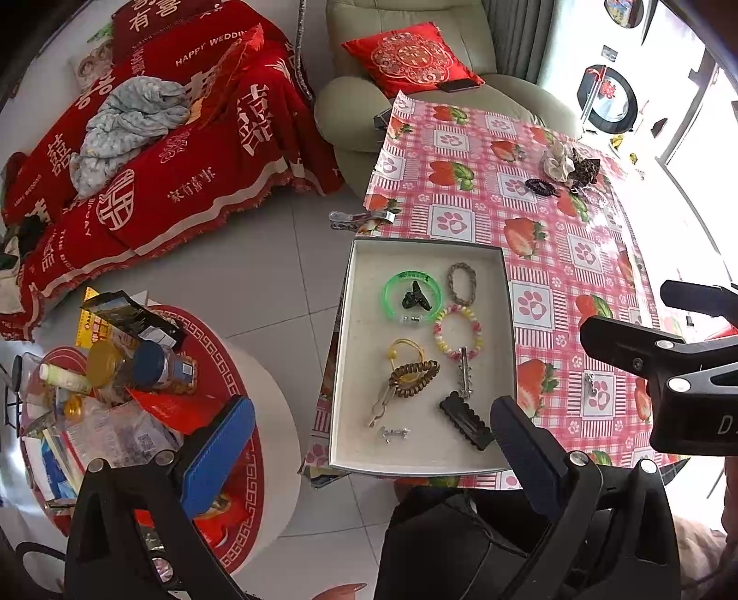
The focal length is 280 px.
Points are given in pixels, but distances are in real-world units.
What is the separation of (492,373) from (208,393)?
563mm

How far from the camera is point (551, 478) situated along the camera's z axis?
6.1cm

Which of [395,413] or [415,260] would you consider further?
[415,260]

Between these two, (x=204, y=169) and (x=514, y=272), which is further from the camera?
(x=204, y=169)

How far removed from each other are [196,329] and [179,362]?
0.417 feet

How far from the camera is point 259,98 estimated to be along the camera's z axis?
0.652m

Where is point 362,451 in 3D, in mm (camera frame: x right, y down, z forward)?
(-12, 158, 306)

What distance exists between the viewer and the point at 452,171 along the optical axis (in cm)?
46.6

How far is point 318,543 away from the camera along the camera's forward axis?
69.5 cm

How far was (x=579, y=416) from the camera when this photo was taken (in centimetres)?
30.3

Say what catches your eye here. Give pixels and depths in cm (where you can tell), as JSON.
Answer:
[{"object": "brown spiral hair tie", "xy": [414, 373]}, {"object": "translucent green bangle", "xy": [412, 296]}, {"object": "shallow white rectangular tray", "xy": [360, 286], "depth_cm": 38.5}, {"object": "brown braided bracelet", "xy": [462, 284]}, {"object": "small silver clasp", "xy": [394, 433], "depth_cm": 31.1}, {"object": "silver toothed hair clip", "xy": [464, 370], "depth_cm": 32.5}]

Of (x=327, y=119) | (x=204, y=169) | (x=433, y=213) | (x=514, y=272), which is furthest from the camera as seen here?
(x=204, y=169)

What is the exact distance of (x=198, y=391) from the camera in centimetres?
54.0

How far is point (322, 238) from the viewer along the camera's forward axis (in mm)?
1080

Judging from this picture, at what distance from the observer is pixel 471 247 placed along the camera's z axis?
37.0cm

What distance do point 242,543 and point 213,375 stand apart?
383 millimetres

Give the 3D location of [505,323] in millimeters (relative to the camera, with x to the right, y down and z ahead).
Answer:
(171, 11, 337)

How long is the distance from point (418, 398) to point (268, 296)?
0.826 meters
